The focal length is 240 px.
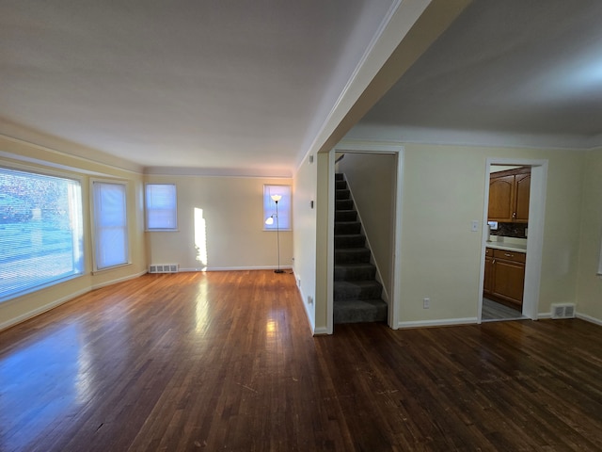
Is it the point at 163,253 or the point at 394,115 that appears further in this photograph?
the point at 163,253

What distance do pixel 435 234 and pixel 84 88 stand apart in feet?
12.3

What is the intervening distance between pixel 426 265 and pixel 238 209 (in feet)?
13.8

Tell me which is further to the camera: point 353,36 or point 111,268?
point 111,268

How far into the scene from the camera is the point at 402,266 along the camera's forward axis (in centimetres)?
293

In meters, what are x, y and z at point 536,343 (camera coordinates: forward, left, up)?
(2.64, -2.59, -1.29)

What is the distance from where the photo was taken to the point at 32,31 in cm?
130

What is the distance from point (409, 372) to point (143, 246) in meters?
5.66

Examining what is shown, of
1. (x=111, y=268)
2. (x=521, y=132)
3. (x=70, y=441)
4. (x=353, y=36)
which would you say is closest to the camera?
(x=353, y=36)

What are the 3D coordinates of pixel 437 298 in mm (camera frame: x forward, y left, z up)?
(3010, -1713, -901)

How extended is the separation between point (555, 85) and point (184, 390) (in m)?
3.70

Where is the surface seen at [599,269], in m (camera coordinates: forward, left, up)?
(3.07, -3.81, -0.56)

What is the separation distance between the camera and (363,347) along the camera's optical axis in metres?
2.55

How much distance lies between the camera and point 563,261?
3221 millimetres

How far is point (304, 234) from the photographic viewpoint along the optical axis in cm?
376

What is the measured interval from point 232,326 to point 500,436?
2.57m

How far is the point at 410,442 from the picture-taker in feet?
4.91

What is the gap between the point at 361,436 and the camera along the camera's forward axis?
5.03 feet

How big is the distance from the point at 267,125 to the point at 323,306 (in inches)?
85.6

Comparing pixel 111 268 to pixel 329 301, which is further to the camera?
pixel 111 268

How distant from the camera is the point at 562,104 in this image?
7.03 ft

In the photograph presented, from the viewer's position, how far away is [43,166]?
341 centimetres

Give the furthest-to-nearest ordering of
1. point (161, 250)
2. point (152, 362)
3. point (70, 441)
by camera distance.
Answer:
point (161, 250)
point (152, 362)
point (70, 441)
